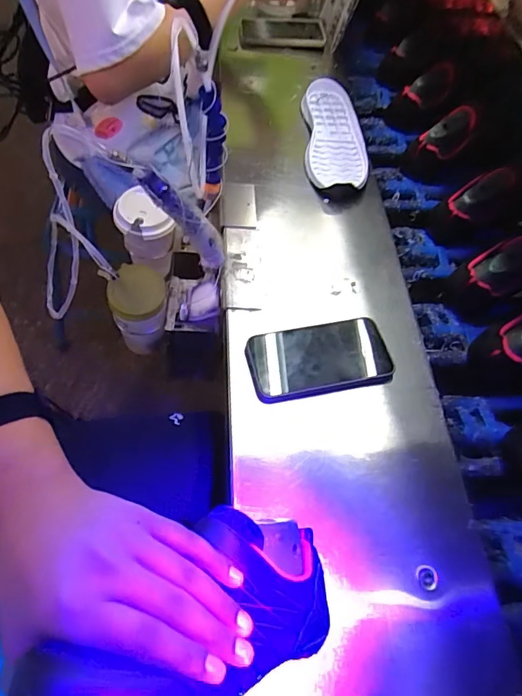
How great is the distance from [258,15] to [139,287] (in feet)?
2.60

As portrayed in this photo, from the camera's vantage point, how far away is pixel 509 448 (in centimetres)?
57.7

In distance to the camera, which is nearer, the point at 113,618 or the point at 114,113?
the point at 113,618

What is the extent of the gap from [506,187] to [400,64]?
411mm

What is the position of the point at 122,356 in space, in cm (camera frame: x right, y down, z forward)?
(-40.6, 2.3, 134.7)

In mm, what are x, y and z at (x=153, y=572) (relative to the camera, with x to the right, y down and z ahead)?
(-62, 129, 274)

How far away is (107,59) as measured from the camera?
1.697ft

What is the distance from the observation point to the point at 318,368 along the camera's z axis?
1.754ft

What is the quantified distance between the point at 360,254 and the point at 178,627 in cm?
51.8

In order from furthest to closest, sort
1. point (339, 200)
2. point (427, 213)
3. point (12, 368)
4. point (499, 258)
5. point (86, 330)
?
point (86, 330) → point (427, 213) → point (339, 200) → point (499, 258) → point (12, 368)

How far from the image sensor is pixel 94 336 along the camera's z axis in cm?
133.4

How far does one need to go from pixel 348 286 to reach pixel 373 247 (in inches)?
3.61

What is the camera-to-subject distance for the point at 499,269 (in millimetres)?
600

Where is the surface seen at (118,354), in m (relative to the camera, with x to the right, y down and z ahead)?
(-0.418, 0.018, 1.348)

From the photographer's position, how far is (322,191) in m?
0.70

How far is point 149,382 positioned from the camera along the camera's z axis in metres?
1.34

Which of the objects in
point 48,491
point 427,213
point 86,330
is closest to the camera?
point 48,491

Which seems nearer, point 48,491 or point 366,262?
point 48,491

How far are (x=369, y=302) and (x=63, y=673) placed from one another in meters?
0.50

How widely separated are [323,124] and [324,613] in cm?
72.9

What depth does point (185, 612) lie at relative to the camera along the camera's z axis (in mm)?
270

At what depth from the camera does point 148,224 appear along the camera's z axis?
2.113 feet

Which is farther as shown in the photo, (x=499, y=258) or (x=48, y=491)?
(x=499, y=258)
